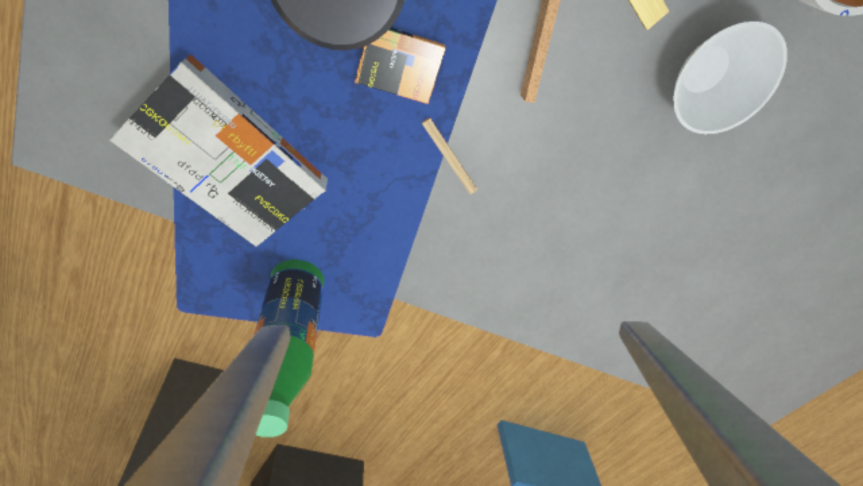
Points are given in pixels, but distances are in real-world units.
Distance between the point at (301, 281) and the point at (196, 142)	6.2 in
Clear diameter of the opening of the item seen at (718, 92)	3.3 in
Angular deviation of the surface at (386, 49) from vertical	90°
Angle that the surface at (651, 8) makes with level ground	0°
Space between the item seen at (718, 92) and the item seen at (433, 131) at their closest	7.0 in
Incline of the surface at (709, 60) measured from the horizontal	0°
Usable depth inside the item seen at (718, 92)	1.3 in
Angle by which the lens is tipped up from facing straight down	37°
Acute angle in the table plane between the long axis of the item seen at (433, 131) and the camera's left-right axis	58°
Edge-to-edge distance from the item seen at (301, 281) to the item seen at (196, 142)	1.6 in
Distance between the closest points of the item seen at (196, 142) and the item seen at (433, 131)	4.0 in
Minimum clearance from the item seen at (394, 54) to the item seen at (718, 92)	7.3 in
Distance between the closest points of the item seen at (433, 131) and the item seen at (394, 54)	0.6 in
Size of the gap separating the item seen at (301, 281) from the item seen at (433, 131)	7.0 in
